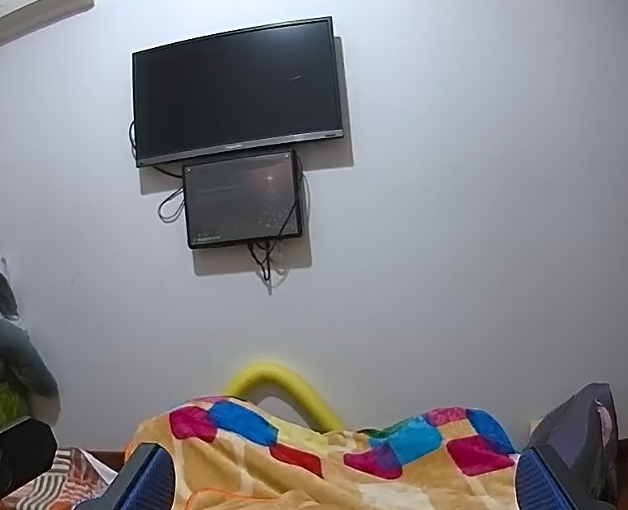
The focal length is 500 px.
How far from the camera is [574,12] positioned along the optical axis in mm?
1584

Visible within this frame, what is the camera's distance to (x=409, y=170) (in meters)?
1.671

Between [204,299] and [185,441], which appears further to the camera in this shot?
[204,299]

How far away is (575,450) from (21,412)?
2.083m

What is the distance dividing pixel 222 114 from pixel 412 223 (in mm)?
744

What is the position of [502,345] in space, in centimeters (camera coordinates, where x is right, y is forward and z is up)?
(66.6, 166.3, -30.9)

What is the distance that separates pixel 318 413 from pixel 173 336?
1.961 feet

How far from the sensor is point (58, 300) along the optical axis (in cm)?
181.0

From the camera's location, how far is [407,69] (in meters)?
1.657

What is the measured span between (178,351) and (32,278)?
70.9cm

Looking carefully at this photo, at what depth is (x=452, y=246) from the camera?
166.7cm

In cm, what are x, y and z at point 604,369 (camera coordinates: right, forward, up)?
(109.6, 163.2, -40.7)

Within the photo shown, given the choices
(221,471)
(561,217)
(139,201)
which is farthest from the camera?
(139,201)

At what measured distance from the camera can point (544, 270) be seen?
5.376ft

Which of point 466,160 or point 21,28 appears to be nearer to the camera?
point 466,160

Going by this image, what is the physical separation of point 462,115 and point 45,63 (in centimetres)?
167.2

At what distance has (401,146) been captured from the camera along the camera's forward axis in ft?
5.480

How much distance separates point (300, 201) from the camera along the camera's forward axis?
1.643 m

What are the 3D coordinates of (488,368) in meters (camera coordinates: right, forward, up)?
(0.620, 1.671, -0.392)

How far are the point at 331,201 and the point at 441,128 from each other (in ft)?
1.502

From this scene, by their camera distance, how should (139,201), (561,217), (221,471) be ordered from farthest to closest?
1. (139,201)
2. (561,217)
3. (221,471)

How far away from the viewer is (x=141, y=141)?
1.680 meters

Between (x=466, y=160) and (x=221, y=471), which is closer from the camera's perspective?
(x=221, y=471)
